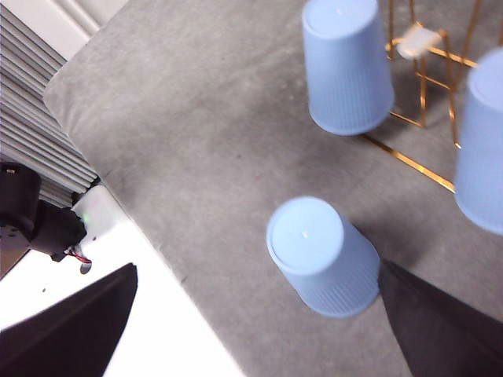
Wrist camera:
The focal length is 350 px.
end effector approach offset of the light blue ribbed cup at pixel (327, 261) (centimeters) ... 9.9
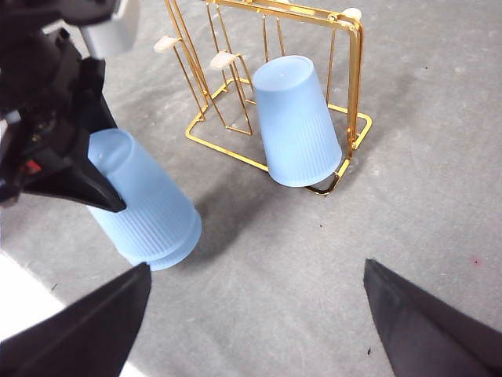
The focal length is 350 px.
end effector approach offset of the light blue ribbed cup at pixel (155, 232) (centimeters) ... 16.6
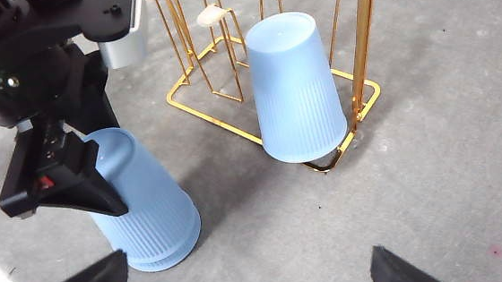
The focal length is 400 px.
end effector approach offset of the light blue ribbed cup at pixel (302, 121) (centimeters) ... 21.8
